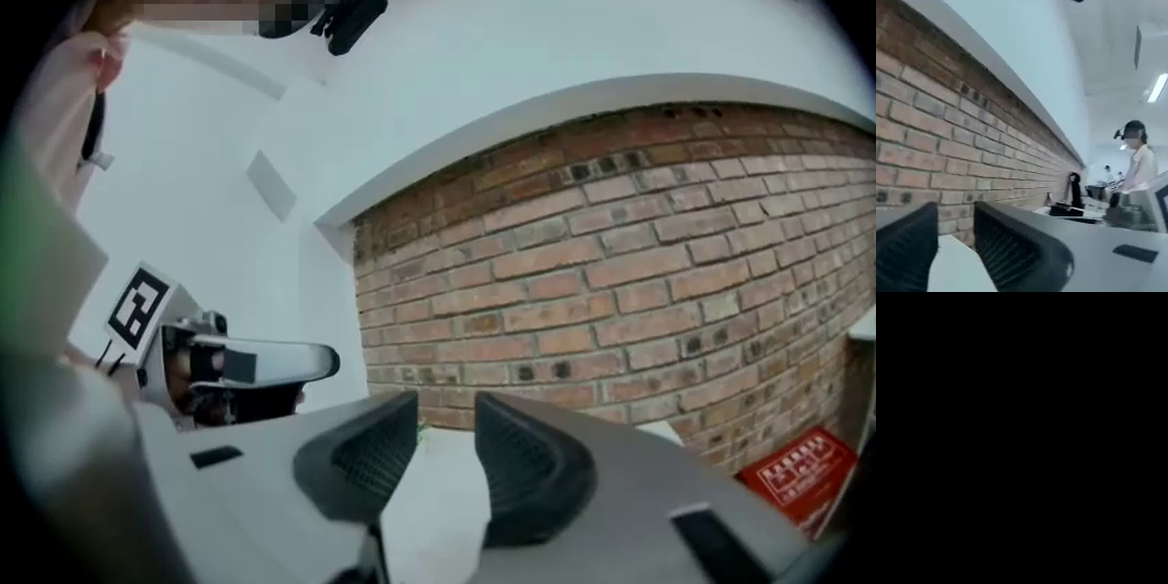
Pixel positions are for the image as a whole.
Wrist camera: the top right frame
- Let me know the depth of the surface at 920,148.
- 41.8 cm
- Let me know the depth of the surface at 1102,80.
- 370.8 cm
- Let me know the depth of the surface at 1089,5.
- 188.6 cm
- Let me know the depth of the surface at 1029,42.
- 74.4 cm
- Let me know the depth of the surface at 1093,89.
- 381.3 cm
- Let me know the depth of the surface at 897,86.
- 32.3 cm
